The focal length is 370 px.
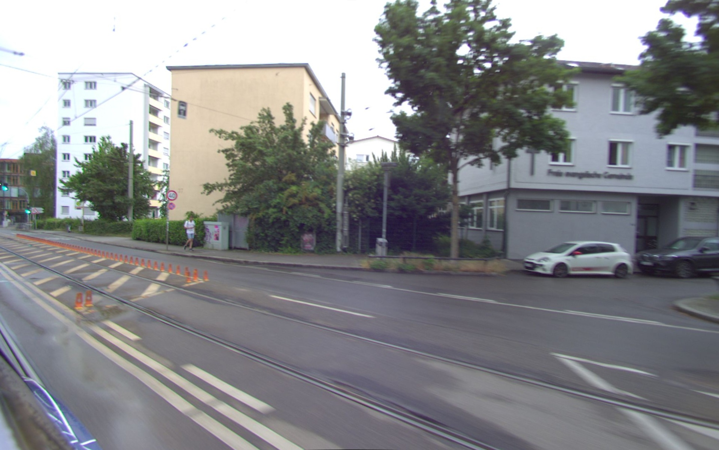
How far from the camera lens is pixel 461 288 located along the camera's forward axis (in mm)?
10874

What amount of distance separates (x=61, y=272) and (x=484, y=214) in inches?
806

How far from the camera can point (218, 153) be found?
2714 centimetres

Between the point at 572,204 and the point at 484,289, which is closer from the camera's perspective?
the point at 484,289

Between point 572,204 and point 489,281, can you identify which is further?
point 572,204

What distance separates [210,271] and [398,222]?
10.6 metres

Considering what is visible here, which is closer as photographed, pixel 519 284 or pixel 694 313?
pixel 694 313

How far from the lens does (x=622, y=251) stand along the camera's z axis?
15.0 meters

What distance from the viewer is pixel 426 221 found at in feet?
67.7

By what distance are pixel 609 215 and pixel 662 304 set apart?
40.5 ft

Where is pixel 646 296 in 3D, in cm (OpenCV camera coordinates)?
(847, 203, 1082)

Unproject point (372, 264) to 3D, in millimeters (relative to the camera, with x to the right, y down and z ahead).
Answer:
(734, 1567, 14892)

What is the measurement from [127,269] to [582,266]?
54.9ft

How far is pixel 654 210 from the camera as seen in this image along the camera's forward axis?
21824 mm

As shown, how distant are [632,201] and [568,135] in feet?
32.7

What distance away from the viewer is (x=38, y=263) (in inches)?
539

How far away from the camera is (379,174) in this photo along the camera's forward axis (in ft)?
65.6

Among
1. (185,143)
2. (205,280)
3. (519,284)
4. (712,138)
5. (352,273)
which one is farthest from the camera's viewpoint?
(185,143)

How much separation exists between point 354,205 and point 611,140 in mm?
13916

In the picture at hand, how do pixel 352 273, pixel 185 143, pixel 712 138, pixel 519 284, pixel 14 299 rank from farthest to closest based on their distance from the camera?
1. pixel 185 143
2. pixel 712 138
3. pixel 352 273
4. pixel 519 284
5. pixel 14 299

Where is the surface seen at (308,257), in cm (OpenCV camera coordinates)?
(-219, 158, 1800)

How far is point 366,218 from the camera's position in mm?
19593

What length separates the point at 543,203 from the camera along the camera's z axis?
23.0 meters
